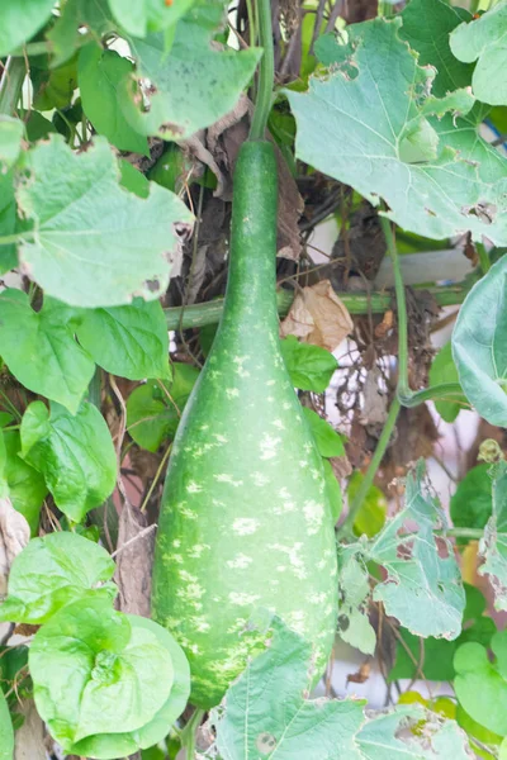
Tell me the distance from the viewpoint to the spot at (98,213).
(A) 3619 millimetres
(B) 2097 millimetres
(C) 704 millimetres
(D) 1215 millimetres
C
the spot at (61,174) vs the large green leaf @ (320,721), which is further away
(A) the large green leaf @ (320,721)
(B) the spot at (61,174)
A
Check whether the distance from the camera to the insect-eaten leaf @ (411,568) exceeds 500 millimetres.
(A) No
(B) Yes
B
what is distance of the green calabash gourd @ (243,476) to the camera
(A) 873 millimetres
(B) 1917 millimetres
A
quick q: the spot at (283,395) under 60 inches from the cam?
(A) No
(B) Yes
B
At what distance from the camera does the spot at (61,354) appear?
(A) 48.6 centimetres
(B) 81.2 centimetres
B
